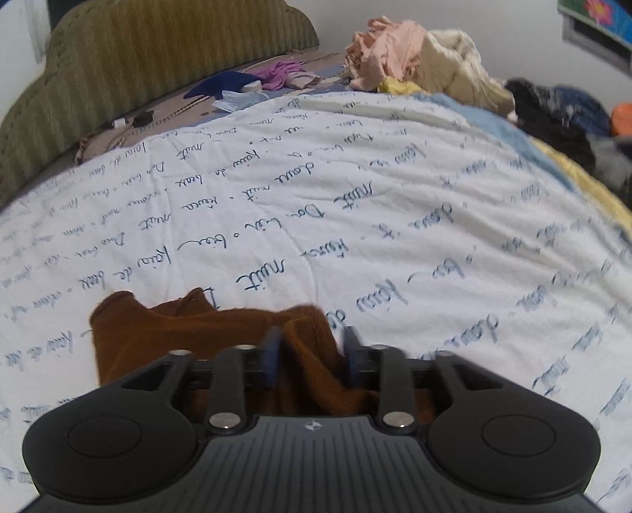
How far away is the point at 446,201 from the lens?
10.88 inches

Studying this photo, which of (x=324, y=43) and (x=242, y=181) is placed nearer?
(x=242, y=181)

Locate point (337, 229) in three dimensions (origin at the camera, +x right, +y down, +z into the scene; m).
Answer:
(0.026, -0.031, 0.280)

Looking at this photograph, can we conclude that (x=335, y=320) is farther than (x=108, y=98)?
No

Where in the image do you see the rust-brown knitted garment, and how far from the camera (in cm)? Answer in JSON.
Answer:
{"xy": [205, 335], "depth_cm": 17.7}

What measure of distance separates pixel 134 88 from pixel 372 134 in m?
1.077

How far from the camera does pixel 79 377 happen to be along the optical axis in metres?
0.180

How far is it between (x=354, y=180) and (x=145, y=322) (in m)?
0.257

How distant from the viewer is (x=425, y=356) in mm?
188

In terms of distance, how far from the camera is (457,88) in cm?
59.6

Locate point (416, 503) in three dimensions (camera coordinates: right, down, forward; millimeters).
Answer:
(19, 43, 36)

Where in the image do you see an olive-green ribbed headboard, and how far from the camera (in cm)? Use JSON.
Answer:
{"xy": [149, 59], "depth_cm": 86.7}

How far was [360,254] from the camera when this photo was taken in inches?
10.08

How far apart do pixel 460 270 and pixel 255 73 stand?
103.3 centimetres

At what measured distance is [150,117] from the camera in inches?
30.83

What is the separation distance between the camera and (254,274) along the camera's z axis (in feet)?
0.827

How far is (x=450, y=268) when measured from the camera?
9.20 inches

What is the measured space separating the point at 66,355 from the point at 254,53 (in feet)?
5.601

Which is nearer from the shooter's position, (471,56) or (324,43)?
(471,56)
